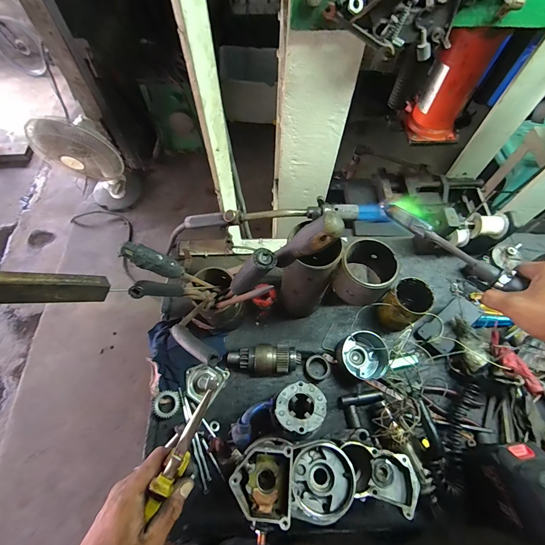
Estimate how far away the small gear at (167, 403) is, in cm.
55.7
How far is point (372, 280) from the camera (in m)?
0.453
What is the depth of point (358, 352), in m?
0.556
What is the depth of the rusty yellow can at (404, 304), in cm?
61.0
